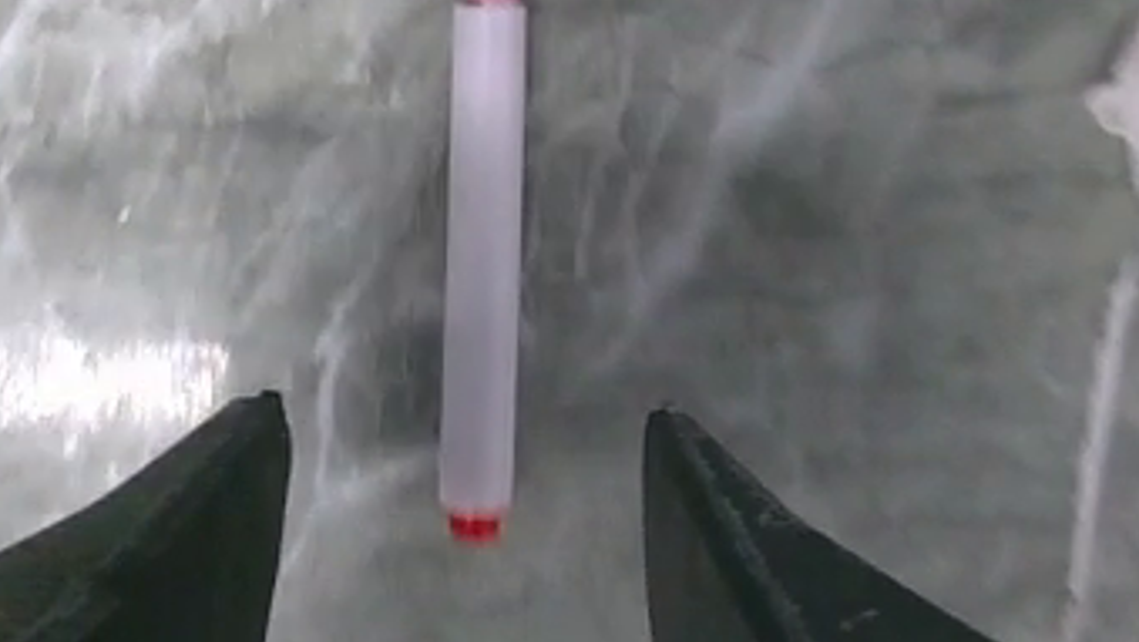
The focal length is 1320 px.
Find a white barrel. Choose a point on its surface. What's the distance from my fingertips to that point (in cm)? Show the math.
Where the fingertips would meet: pixel (463, 438), depth ≈ 14.9 cm
White barrel: pixel (478, 391), depth ≈ 18.0 cm
Forward = object depth − fingertip depth = 18.0 − 14.9 = 3.1 cm
Right of the fingertips ≈ 0.1 cm
Down from the fingertips ≈ -0.3 cm
Straight-line distance = √(forward² + right² + down²) = √(3.1² + 0.1² + (-0.3)²) = 3.1 cm
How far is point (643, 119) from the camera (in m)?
0.17
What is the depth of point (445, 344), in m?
0.18
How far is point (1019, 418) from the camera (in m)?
0.18
